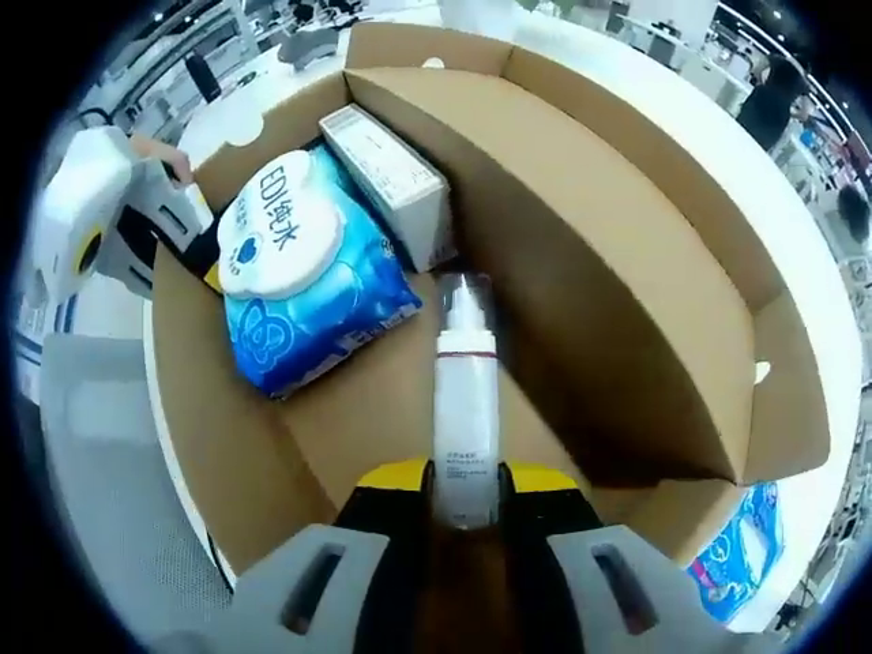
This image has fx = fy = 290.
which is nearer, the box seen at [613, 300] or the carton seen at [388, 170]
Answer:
It's the box.
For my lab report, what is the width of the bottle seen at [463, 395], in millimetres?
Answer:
Just about 28 mm.
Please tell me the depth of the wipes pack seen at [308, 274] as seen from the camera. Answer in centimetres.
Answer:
10.3 cm from the camera.
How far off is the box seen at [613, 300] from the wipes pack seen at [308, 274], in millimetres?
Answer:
They're about 110 mm apart.
